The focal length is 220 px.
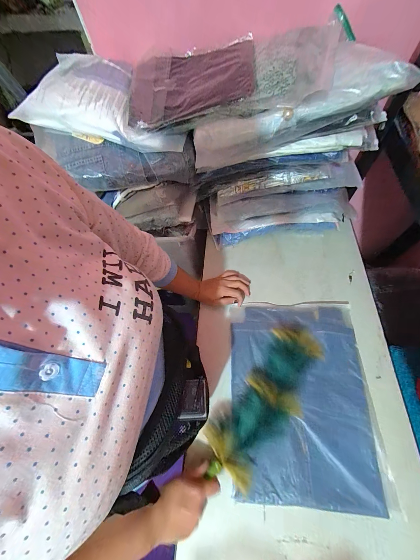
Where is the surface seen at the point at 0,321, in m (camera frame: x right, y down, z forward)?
(-0.147, 0.029, 0.155)

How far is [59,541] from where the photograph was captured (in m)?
0.160

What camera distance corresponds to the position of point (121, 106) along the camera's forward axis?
1.629ft

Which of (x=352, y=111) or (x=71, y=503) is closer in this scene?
(x=71, y=503)

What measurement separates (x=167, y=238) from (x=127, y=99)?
0.341 m

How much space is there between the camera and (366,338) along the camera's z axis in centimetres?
52.9

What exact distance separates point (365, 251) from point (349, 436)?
0.891m

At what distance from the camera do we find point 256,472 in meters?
0.418

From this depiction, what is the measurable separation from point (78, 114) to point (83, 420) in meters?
0.596

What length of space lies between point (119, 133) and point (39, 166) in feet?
1.200

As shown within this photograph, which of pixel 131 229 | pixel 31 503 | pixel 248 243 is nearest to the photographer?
pixel 31 503

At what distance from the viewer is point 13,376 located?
15.0 cm

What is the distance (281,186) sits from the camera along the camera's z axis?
577mm

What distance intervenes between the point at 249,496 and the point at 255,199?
2.106 ft

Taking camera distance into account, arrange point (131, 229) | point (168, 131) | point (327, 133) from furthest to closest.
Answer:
point (168, 131), point (327, 133), point (131, 229)

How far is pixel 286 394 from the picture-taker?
44.3 cm

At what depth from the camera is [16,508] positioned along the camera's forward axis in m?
0.143

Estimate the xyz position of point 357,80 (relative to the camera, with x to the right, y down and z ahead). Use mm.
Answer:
(259, -350, 387)

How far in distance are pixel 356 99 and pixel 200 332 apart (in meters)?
0.565

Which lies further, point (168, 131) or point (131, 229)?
point (168, 131)

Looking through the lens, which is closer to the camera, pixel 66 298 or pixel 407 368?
pixel 66 298

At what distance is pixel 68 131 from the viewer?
0.507m

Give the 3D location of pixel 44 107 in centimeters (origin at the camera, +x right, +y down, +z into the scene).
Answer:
(-36.4, -38.0, 48.5)
